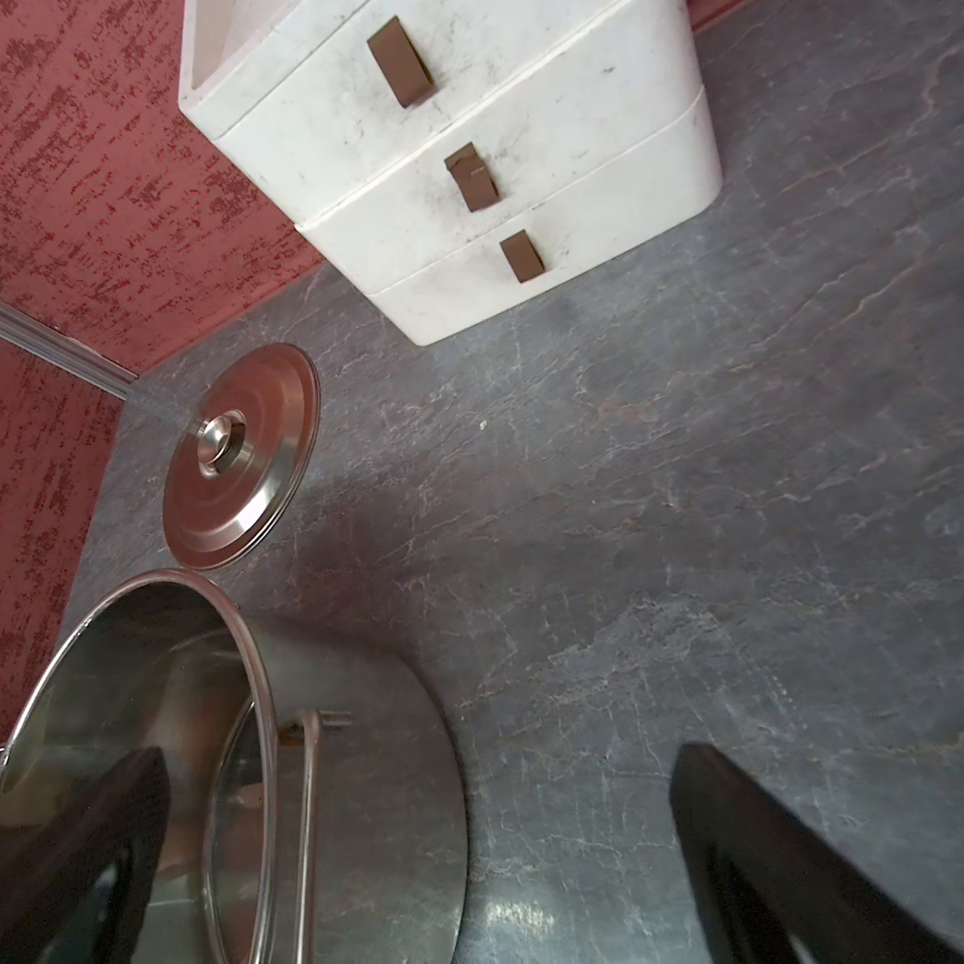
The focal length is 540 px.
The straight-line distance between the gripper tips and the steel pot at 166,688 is 366 mm.
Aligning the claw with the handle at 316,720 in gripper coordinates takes 43 mm left and 109 mm down.
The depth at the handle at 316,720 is 237 mm.
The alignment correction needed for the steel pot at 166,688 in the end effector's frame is 183 mm left and 223 mm down.
